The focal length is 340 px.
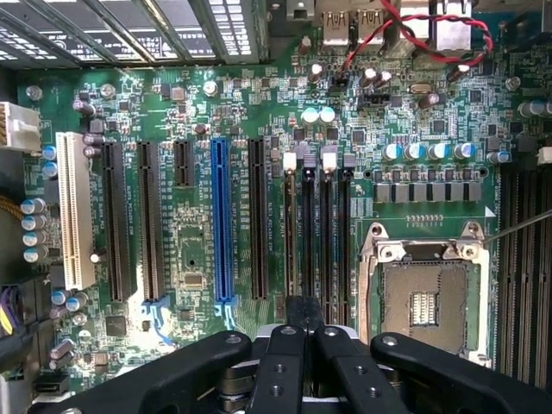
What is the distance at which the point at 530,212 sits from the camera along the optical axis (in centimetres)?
19.6

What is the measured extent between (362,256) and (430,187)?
2.17 inches

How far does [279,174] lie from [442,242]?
4.03 inches

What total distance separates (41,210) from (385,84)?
0.21 metres

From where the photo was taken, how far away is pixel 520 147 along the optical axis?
0.19 metres

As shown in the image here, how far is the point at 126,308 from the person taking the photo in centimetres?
20.3

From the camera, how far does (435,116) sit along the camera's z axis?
194 mm

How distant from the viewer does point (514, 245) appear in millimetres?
198

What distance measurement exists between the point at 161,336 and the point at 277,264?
2.98 inches

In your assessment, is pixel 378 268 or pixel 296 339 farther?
pixel 378 268

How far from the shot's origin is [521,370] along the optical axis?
20.3 cm

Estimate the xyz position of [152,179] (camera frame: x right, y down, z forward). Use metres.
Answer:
(-0.070, -0.018, 0.193)

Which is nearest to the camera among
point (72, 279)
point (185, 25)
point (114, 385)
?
point (114, 385)

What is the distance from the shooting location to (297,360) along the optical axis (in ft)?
0.30

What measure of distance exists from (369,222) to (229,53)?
12.1 cm

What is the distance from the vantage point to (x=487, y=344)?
20.3 cm

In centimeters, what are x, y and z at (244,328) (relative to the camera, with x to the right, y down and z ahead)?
(-1.9, 7.0, 20.4)

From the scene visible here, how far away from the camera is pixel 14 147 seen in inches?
6.96

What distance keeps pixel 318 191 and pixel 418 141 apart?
0.212 feet

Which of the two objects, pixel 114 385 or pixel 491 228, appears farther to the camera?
pixel 491 228

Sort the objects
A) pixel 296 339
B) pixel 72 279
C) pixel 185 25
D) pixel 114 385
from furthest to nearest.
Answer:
pixel 72 279 > pixel 185 25 > pixel 296 339 > pixel 114 385

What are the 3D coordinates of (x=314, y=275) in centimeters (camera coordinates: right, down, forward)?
(2.3, 3.8, 19.8)
